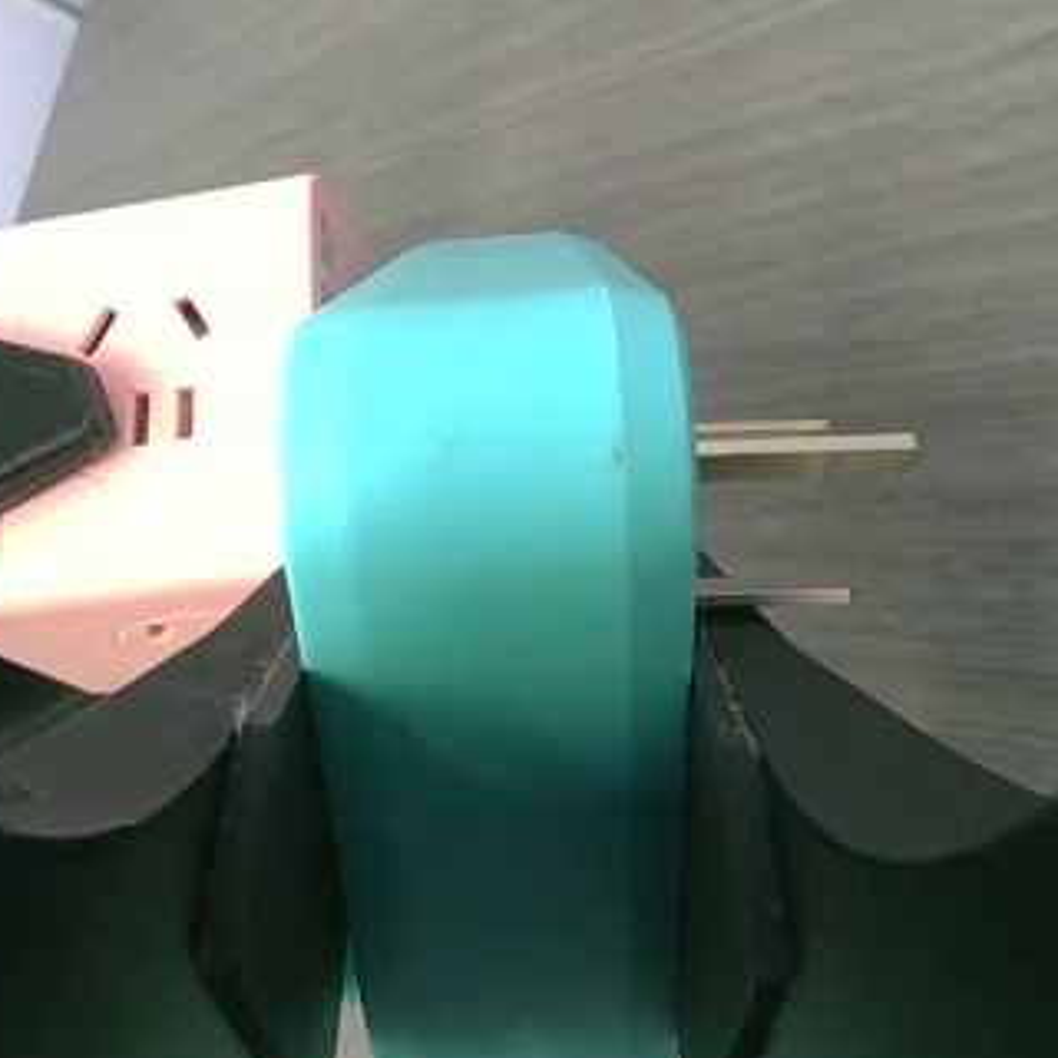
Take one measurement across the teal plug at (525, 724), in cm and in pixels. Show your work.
Real span ≈ 2.9 cm
Endpoints: (315, 724), (689, 724)
Span in the image = 689 - 315 = 374 px
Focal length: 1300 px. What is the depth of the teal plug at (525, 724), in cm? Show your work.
Depth = focal length · real span / span in the image = 1300 · 2.9 / 374 = 10.1 cm
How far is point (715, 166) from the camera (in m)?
0.301
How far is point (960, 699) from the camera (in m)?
0.215
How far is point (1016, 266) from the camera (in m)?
0.232
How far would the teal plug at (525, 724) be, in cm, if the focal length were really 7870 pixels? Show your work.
Depth = focal length · real span / span in the image = 7870 · 2.9 / 374 = 61.0 cm
